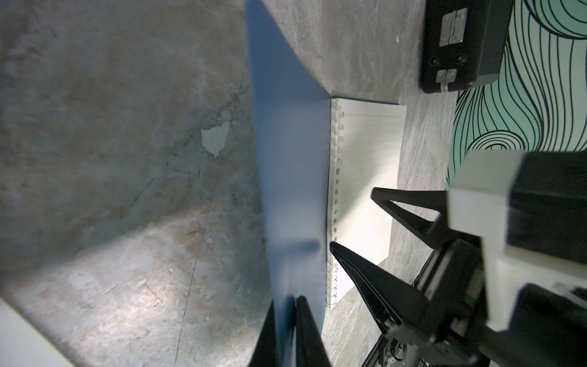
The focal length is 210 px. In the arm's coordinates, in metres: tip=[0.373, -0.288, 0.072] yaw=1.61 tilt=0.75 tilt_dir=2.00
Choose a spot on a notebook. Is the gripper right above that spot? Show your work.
Notebook: pixel (365, 124)
Where the gripper would land: (230, 250)
Offset right in the image: about 0.154 m
Offset up in the image: about 0.084 m
Image right, in the arm's axes = (cos(yaw), sin(yaw)) = (cos(1.61), sin(1.61)) = (-0.039, 0.999)
Image up, in the arm's axes = (-sin(yaw), cos(yaw)) = (-0.999, -0.039)
Move = offset right * image right + offset up * image up = 0.154 * (-0.039, 0.999) + 0.084 * (-0.999, -0.039) = (-0.090, 0.151) m
Goal = tip + move = (0.373, -0.288) + (-0.090, 0.151) = (0.283, -0.137) m
Distance to move = sqrt((-0.090)^2 + 0.151^2) = 0.176 m
Lined up (within 0.02 m)? 0.176 >= 0.02, so no
